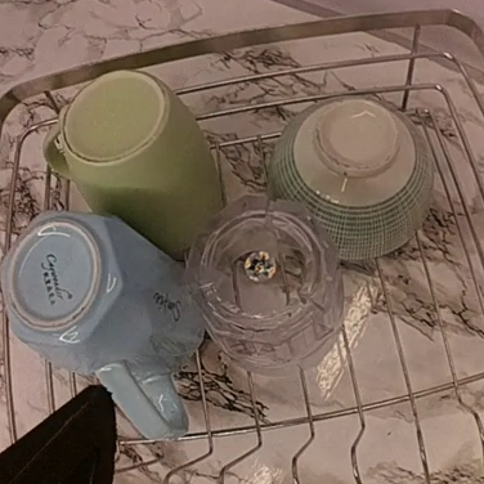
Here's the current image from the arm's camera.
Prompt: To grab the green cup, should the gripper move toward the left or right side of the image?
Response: Left

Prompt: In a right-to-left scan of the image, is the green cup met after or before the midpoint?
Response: After

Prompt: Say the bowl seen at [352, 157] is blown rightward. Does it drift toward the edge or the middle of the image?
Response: The edge

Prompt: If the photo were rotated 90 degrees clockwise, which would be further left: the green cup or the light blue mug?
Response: The light blue mug

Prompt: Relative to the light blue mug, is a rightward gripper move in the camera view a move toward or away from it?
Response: Away from

